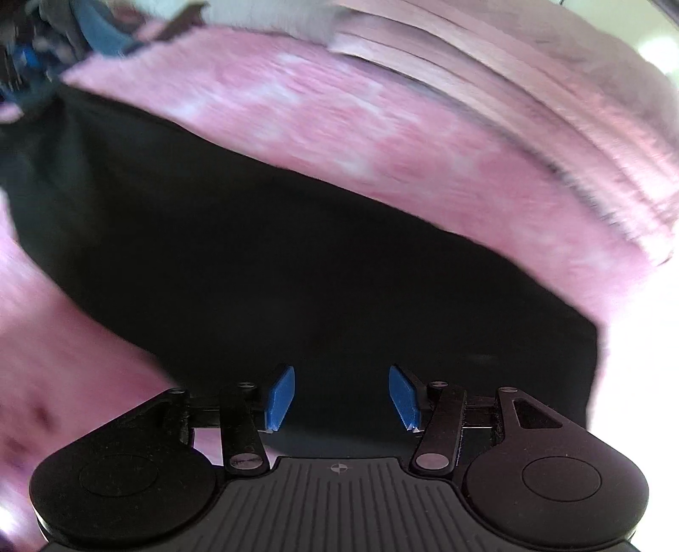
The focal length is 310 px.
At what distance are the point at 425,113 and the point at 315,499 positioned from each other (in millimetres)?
494

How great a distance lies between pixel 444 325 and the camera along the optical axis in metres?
0.25

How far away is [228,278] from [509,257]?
0.920 feet

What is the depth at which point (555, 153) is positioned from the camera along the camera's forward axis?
1.252 ft

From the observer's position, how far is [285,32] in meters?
0.49

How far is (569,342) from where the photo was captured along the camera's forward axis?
10.41 inches

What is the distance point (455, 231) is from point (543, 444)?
0.916 ft

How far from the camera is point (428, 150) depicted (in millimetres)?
357

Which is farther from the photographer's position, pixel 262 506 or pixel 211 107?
pixel 211 107

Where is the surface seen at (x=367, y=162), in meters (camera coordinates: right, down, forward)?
(0.044, -0.154, 0.329)

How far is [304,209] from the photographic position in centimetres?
27.4

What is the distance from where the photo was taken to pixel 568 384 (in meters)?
0.24

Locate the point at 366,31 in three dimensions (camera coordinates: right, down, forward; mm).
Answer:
(69, -480, 412)

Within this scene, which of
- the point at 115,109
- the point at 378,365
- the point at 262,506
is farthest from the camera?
the point at 115,109

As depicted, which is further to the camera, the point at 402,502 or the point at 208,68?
the point at 208,68

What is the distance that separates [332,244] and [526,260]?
0.734 feet

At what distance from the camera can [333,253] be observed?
0.26m

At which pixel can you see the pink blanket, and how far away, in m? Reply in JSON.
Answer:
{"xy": [339, 119], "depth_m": 0.361}

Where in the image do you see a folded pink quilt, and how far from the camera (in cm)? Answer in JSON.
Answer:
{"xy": [530, 97], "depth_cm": 34.5}
